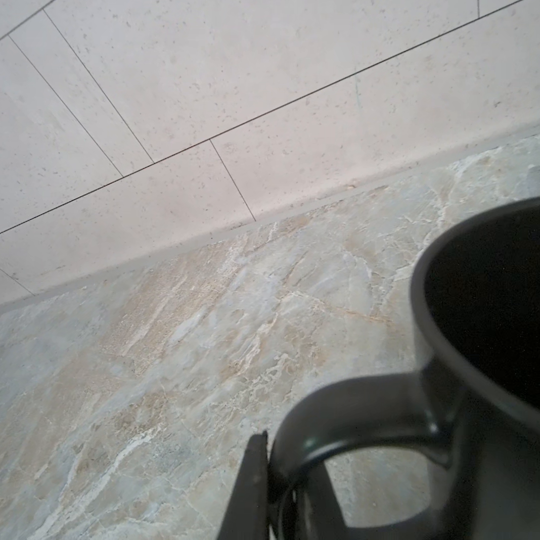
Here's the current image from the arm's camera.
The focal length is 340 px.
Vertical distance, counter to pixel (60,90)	14.9 centimeters
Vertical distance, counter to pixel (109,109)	12.2 centimeters
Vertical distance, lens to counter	17.2 centimeters
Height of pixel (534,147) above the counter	0.0 centimeters
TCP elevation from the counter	7.8 centimeters
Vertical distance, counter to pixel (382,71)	6.3 centimeters
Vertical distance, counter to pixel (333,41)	9.5 centimeters
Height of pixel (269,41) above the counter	11.3 centimeters
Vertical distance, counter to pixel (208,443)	0.0 centimeters
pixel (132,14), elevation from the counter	16.4 centimeters
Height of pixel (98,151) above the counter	9.8 centimeters
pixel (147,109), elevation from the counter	11.0 centimeters
